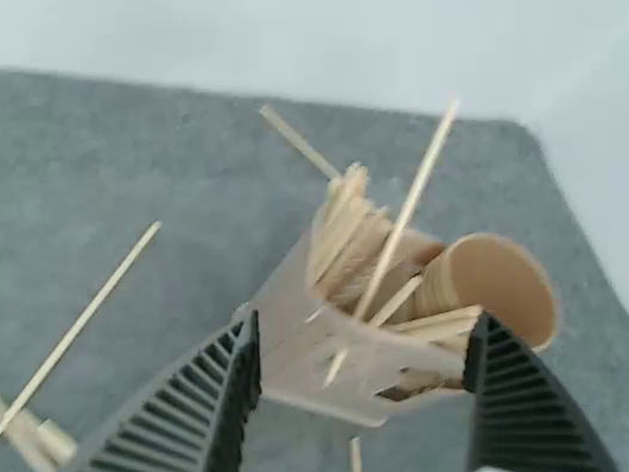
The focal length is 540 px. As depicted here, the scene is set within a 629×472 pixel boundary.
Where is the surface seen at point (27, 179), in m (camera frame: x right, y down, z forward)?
(-0.186, -0.037, 0.343)

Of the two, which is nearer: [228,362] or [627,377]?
[228,362]

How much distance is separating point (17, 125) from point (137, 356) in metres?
0.172

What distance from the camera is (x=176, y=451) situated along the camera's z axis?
8.6 cm

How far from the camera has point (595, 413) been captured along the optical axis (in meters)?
0.531

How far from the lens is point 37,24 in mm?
385

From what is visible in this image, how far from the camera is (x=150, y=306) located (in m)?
0.354

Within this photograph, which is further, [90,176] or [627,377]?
[627,377]

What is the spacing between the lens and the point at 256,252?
40.5cm

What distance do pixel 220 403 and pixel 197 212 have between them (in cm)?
30.6

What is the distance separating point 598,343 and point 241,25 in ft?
1.539

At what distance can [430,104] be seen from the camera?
0.615 meters

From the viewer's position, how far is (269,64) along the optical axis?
0.498m

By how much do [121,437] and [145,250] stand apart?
0.291 meters

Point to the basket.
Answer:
(335,355)

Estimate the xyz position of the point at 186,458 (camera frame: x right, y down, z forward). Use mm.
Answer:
(-20, 35, 85)

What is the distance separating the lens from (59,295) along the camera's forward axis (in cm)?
33.1

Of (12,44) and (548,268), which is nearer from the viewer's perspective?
(12,44)
